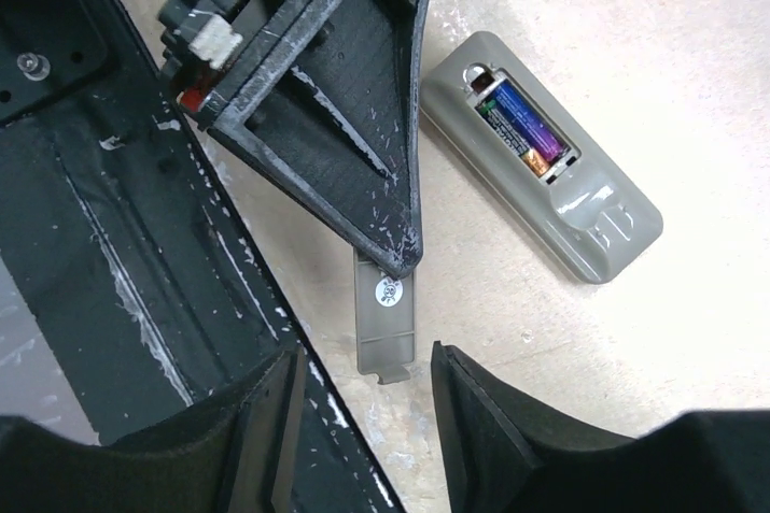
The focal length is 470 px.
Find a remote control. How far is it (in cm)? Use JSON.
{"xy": [599, 221], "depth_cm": 21.5}
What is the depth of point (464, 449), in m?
0.100
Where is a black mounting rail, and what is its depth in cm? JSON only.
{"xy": [125, 280], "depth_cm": 23.1}
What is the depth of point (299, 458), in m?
0.233
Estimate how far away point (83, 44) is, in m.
0.229
